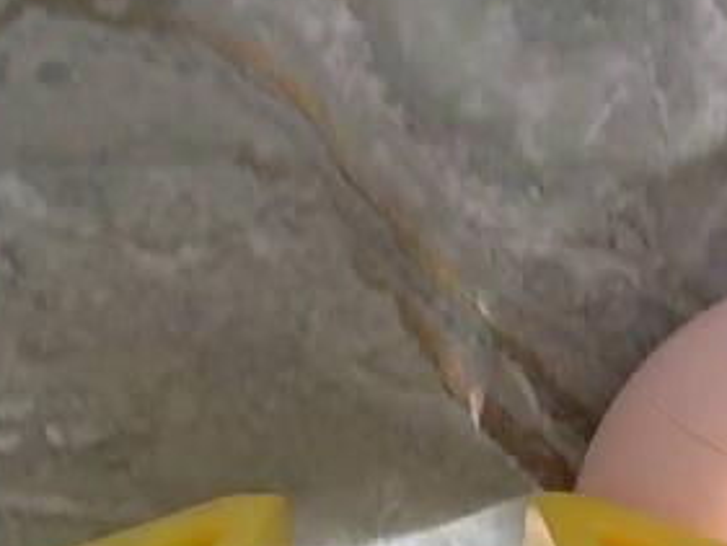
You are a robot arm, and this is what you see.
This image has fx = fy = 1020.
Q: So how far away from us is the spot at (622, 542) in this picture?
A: About 7.9 cm
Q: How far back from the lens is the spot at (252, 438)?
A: About 9.5 cm
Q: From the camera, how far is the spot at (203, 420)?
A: About 9.3 cm
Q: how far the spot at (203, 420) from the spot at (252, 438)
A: About 0.5 cm
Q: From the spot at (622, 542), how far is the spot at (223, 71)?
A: About 4.9 cm
